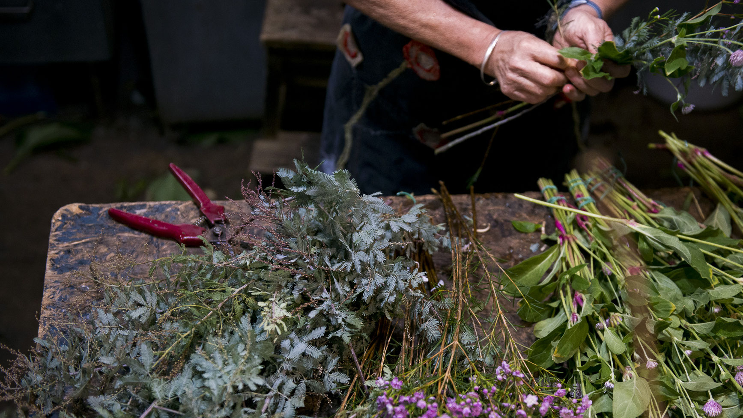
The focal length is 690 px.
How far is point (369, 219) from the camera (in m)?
0.708
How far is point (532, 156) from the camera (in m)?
1.087
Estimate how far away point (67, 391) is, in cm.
70.6
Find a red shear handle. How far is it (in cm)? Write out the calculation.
Pixel: (160, 228)
Endpoints: (110, 214), (204, 242)
Apparent span = sqrt((204 - 110)**2 + (242 - 214)**2) = 98 px
Physical span ~ 12.1 cm
Depth = focal length * physical span / apparent span = 690 * 12.1 / 98 = 85.2 cm
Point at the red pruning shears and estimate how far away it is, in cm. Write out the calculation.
Pixel: (181, 228)
Endpoints: (111, 216), (225, 216)
Apparent span = 225 - 111 = 114 px
Physical span ~ 14.1 cm
Depth = focal length * physical span / apparent span = 690 * 14.1 / 114 = 85.3 cm
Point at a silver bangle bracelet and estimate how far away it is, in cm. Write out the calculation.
Pixel: (487, 57)
Endpoints: (484, 83), (500, 31)
Apparent span = sqrt((500 - 484)**2 + (83 - 31)**2) = 54 px
Physical span ~ 7.0 cm
Depth = focal length * physical span / apparent span = 690 * 7.0 / 54 = 89.4 cm
